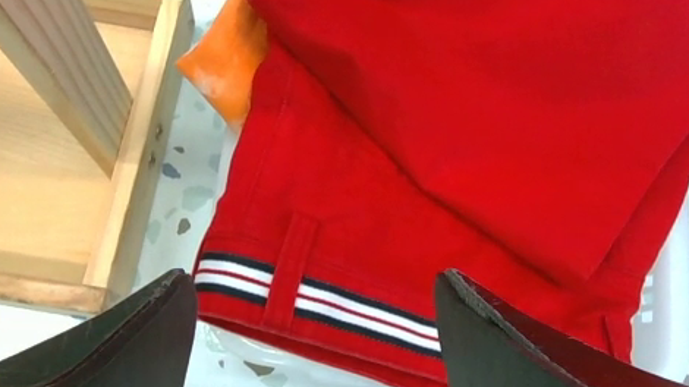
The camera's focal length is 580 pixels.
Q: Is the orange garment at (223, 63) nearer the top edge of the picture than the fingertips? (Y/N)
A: Y.
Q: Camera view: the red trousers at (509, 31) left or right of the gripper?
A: Pretty sure it's right.
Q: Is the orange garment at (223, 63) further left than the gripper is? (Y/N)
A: Y
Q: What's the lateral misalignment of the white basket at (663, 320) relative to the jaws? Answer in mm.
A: 193 mm right, approximately.
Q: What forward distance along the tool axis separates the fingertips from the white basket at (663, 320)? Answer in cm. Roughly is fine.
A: 8 cm or so.
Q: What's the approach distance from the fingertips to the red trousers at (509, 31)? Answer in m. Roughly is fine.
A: Roughly 0.17 m.
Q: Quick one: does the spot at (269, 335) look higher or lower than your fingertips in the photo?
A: In the photo, the spot at (269, 335) appears lower than the fingertips.
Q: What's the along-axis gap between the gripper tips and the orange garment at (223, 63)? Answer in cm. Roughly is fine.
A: The orange garment at (223, 63): 15 cm.
